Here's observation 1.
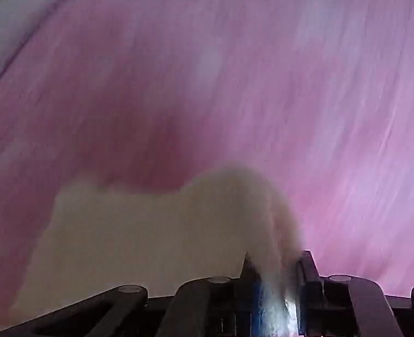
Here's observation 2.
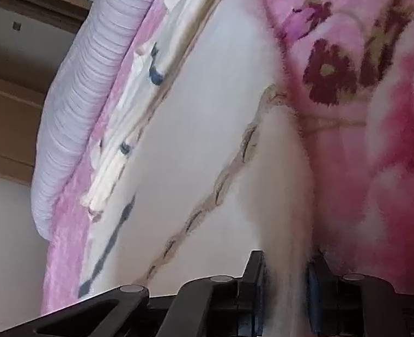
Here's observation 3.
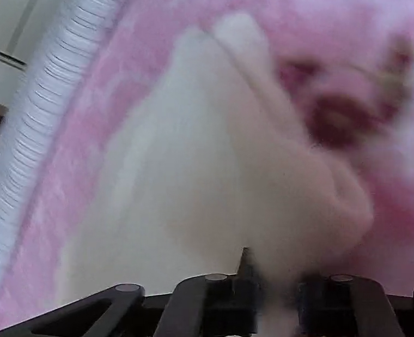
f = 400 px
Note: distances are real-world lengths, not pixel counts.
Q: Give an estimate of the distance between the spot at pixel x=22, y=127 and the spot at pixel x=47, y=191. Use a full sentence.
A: The actual distance between the spot at pixel x=22, y=127 and the spot at pixel x=47, y=191 is close to 0.169 meters.
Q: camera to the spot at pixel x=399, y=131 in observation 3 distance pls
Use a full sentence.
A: The range from the camera to the spot at pixel x=399, y=131 in observation 3 is 0.150 meters.
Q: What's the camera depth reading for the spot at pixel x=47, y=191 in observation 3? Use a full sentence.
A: Along the camera's viewing axis, the spot at pixel x=47, y=191 in observation 3 is 0.770 meters out.
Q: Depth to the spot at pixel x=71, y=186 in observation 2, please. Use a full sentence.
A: The camera is separated from the spot at pixel x=71, y=186 in observation 2 by 1.137 meters.
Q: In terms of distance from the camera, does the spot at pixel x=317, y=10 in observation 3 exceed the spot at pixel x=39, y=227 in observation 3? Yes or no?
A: No.
